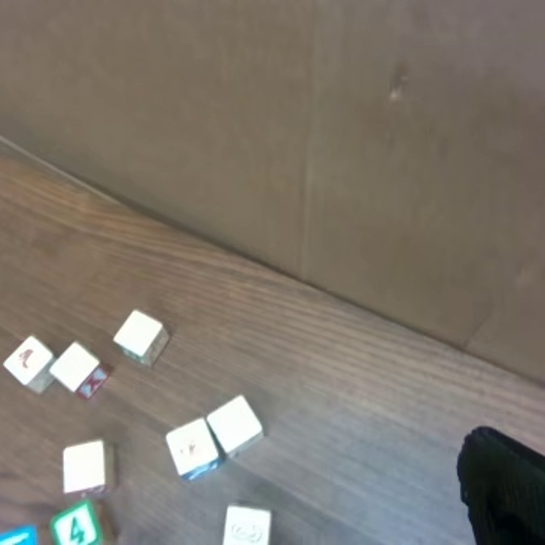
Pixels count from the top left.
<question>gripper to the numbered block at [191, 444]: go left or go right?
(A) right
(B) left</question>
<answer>B</answer>
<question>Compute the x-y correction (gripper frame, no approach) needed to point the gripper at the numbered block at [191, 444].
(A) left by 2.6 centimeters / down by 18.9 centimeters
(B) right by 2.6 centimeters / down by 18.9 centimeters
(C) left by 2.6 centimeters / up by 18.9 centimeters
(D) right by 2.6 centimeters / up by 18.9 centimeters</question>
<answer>A</answer>
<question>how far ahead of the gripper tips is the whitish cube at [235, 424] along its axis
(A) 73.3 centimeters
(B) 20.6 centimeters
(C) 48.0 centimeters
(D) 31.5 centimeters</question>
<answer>B</answer>
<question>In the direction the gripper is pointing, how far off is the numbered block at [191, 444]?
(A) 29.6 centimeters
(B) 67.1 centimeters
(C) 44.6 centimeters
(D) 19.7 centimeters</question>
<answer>D</answer>
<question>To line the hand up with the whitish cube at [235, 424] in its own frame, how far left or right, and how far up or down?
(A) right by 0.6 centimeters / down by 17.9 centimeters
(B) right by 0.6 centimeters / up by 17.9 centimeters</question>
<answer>A</answer>
